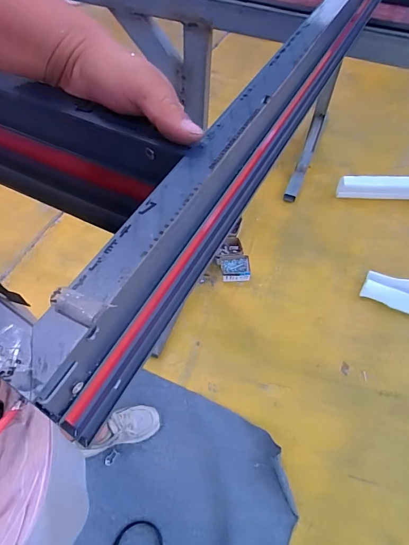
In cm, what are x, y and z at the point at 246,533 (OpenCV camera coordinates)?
(11.4, 70.6, 101.4)

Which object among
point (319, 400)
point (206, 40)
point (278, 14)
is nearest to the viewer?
point (278, 14)

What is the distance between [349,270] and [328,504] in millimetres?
828

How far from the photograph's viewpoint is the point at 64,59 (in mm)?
283

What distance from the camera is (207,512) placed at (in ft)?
3.462

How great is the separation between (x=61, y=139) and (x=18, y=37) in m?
0.079

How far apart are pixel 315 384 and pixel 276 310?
302 millimetres

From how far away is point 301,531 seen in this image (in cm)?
104.8

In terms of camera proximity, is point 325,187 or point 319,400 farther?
point 325,187

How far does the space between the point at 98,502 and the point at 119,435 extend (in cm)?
18.2

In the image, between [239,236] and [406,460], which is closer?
[406,460]

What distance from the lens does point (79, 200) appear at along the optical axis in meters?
0.397

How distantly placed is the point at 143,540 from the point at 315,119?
179.4 cm

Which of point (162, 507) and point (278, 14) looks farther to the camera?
point (162, 507)

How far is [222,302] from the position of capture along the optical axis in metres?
1.441

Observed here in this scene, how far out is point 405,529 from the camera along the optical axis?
38.69 inches

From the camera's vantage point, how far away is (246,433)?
115.9 cm

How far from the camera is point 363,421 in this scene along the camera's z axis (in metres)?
1.173

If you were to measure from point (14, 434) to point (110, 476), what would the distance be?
903 millimetres

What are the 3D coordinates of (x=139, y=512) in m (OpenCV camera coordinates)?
(-0.184, 0.675, 1.056)

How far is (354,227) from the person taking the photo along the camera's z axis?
1636 mm

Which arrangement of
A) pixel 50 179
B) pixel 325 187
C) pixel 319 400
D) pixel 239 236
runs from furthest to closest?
1. pixel 325 187
2. pixel 239 236
3. pixel 319 400
4. pixel 50 179

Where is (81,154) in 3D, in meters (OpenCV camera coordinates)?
(-0.108, -0.105, 0.332)
